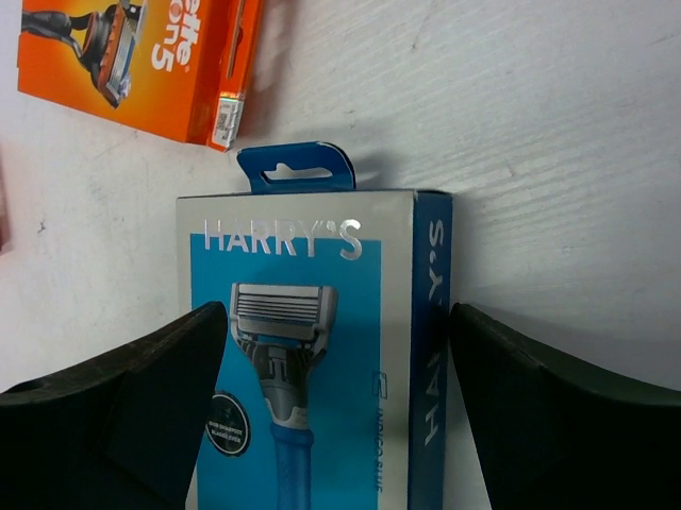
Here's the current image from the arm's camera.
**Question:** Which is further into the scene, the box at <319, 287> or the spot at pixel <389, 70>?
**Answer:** The spot at pixel <389, 70>, I'd say.

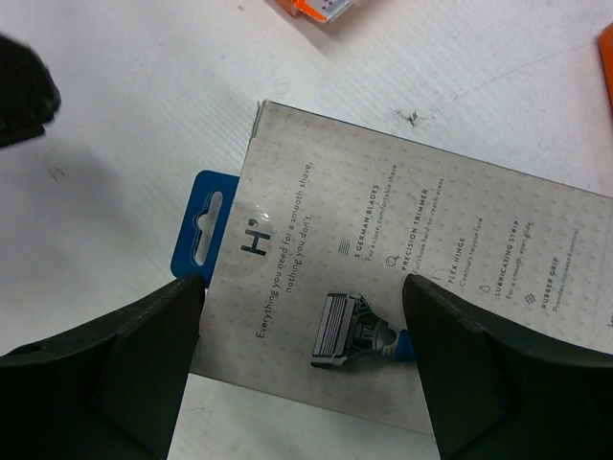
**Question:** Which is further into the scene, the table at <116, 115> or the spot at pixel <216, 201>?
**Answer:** The table at <116, 115>, I'd say.

